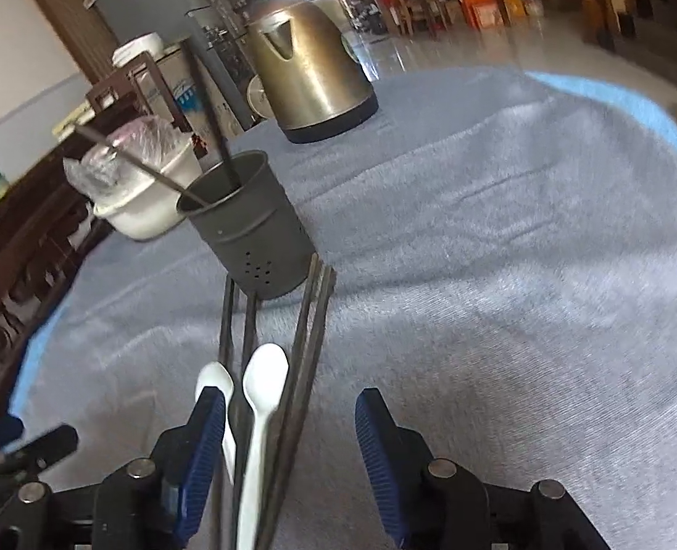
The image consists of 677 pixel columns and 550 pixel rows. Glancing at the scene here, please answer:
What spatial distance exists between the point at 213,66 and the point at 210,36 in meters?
0.294

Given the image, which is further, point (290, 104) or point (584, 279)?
point (290, 104)

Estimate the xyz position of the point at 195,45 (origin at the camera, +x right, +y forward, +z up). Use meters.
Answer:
(-0.937, 2.187, 1.645)

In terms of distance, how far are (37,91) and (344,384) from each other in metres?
2.257

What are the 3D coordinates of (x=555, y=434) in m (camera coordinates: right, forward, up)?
(0.111, 0.155, -0.076)

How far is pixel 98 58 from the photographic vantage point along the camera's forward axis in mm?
1895

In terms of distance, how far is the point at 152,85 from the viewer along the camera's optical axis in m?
1.304

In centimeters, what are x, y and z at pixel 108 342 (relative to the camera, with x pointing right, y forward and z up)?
(-24.2, 34.4, -7.1)

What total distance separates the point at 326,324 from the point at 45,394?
0.339 metres

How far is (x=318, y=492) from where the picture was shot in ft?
0.578

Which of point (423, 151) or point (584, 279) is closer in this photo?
point (584, 279)

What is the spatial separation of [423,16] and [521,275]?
13.518ft

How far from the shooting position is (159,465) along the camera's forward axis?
70mm

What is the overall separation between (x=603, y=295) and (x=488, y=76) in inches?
16.41

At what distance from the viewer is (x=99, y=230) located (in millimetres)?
623

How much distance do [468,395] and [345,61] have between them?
0.442 metres

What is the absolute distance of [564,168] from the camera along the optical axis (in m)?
0.284

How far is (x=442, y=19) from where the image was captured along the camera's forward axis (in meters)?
3.178

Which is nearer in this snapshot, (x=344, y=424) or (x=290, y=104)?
(x=344, y=424)

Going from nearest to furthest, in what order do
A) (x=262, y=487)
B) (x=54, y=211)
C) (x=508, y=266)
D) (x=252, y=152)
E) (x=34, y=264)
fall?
(x=262, y=487)
(x=508, y=266)
(x=252, y=152)
(x=34, y=264)
(x=54, y=211)

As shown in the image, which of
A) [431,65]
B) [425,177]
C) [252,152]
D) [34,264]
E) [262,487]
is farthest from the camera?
[431,65]

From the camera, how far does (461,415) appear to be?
0.599ft

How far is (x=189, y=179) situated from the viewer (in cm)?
47.5
